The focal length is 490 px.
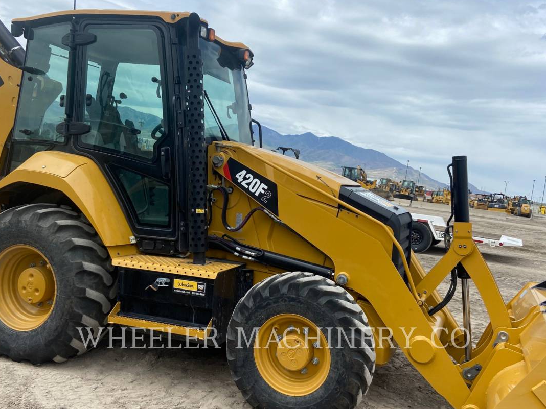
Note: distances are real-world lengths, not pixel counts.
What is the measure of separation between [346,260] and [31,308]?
9.19 feet

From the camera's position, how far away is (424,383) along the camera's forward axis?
4381mm

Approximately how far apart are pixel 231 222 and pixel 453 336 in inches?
84.7

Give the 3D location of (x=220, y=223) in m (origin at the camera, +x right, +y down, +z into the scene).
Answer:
(-0.45, 0.17, 4.23)

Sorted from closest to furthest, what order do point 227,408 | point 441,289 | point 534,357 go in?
1. point 534,357
2. point 227,408
3. point 441,289

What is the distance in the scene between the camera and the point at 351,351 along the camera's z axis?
10.9 feet

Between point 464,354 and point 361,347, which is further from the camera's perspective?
point 464,354

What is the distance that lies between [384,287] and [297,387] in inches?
37.5

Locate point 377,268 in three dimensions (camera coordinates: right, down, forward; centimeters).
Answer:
(77, 47, 366)

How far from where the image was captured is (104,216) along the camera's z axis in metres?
4.04

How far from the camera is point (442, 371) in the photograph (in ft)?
11.3

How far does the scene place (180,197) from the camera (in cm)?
401

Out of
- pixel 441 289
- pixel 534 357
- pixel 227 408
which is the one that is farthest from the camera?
pixel 441 289

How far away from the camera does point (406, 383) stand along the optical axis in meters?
4.36

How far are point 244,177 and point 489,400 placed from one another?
7.74 feet

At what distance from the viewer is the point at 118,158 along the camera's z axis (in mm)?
4221

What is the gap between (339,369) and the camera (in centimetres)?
334

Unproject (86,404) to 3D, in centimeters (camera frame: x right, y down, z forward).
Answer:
(-134, 144, 355)

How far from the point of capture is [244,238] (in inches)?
165

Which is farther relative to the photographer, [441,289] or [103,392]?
[441,289]

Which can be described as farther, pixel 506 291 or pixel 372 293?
pixel 506 291

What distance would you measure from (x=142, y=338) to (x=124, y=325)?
85cm

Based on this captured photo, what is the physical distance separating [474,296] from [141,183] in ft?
19.8
